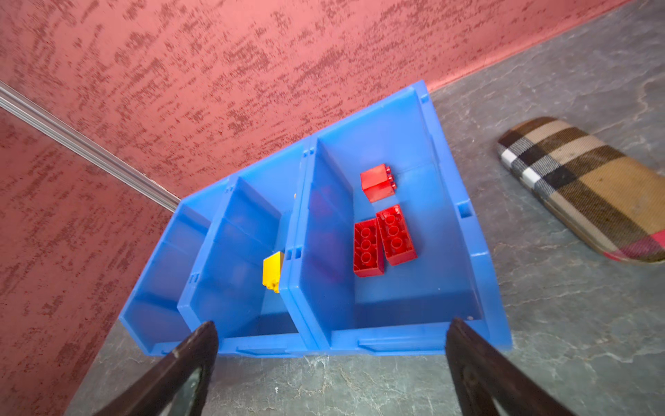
Q1. If the gripper were lined up over the red lego located at (398, 243) but meant to reach the yellow lego located at (273, 262), which way should it shift in the image, left or right? Answer in JSON.
A1. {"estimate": "left"}

Q2. Sliding the red lego located at (398, 243) straight sideways in the image until it meets the yellow lego located at (273, 262), which direction would it travel: right or left? Answer in JSON.
A2. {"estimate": "left"}

Q3. If you swept your gaze across the photo from one side edge to the other, which edge, left or right, should you start from to reach the plaid case located at (596, 188) as early as possible? Answer in JSON.
A3. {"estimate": "right"}

